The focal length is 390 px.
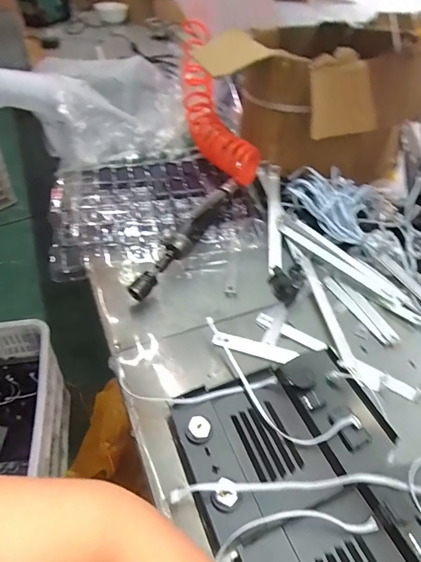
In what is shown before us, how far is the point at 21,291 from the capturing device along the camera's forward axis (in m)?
1.734

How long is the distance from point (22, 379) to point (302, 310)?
3.101 ft

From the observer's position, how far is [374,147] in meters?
0.750

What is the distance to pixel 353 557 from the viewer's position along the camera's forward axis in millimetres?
361

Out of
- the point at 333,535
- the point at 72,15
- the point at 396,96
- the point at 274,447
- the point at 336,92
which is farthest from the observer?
the point at 72,15

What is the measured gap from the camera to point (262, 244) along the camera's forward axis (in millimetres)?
658

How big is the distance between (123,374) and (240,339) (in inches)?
6.40

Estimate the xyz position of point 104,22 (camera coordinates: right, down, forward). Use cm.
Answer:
(-51.4, -125.8, 186.3)

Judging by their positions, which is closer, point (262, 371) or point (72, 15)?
point (262, 371)

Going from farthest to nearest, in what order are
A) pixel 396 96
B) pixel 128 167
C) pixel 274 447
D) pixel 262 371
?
pixel 128 167 > pixel 396 96 > pixel 262 371 > pixel 274 447

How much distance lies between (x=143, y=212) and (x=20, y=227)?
5.612 ft

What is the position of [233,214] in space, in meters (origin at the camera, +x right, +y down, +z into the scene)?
(0.040, -0.116, 0.673)

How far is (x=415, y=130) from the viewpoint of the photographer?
664 mm

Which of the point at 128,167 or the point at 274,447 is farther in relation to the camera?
the point at 128,167

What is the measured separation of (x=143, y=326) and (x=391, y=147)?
2.006 feet

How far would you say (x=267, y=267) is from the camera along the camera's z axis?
62.8cm

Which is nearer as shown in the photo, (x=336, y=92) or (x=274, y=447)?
(x=274, y=447)

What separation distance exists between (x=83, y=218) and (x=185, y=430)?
1.429 feet

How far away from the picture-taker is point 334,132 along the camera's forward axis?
603 millimetres

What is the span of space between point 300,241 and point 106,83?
2.071 feet

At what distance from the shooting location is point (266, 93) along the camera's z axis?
2.166 ft

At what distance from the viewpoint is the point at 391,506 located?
1.225 ft

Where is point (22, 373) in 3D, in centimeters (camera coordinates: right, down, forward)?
(-55.2, 27.3, 112.9)
